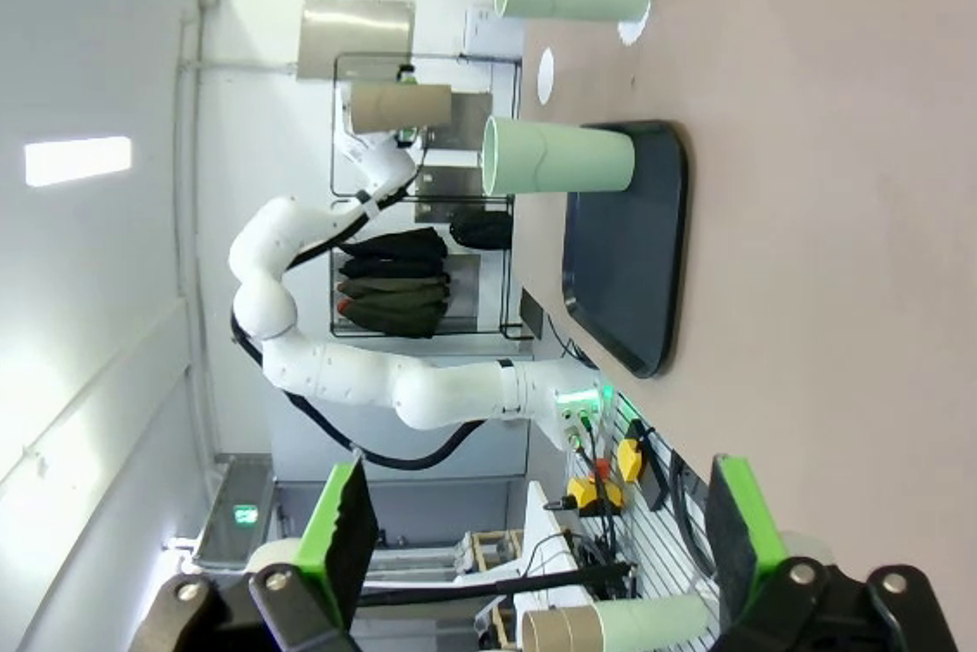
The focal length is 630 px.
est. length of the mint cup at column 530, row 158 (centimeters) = 17.1
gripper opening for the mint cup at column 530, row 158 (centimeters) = 7.1
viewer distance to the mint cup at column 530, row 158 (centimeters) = 63.4
